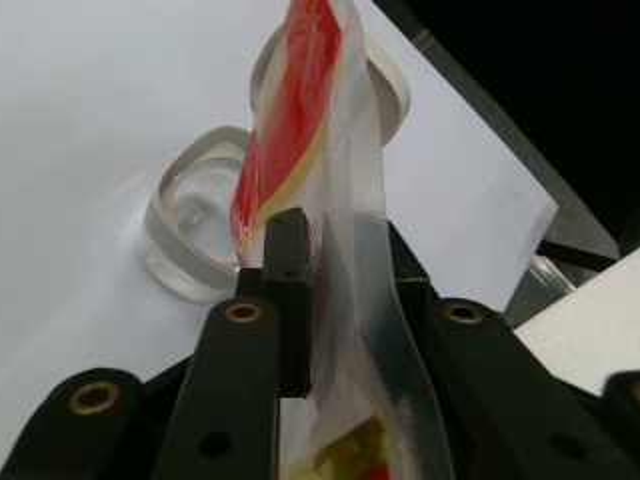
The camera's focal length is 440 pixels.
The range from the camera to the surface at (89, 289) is 26.8cm.
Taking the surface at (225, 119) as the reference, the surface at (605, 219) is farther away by 91.0cm.
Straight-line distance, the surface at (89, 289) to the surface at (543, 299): 144.1cm.
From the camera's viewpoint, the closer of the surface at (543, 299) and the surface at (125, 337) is the surface at (125, 337).
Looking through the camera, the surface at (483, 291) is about 42.3cm away.
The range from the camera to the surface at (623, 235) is 42.9cm.
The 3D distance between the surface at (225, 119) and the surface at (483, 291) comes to 28.3cm.
